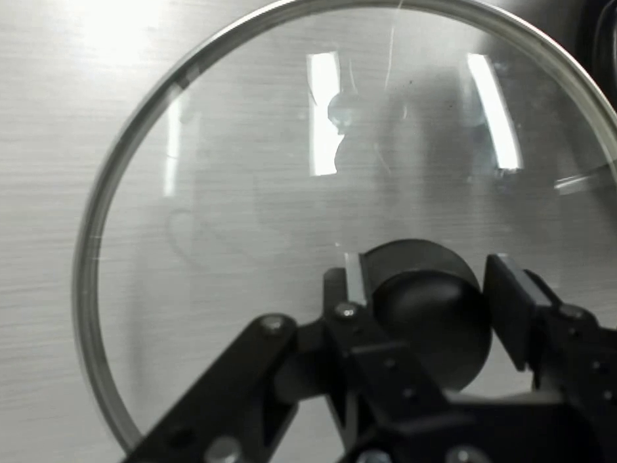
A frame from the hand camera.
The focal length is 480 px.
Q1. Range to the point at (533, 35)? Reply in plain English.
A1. The point at (533, 35) lies at roughly 18.7 cm from the camera.

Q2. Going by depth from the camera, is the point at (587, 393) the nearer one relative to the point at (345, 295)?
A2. Yes.

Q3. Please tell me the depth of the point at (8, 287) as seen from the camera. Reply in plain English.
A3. From the viewpoint of this photo, the point at (8, 287) is 27.4 cm away.

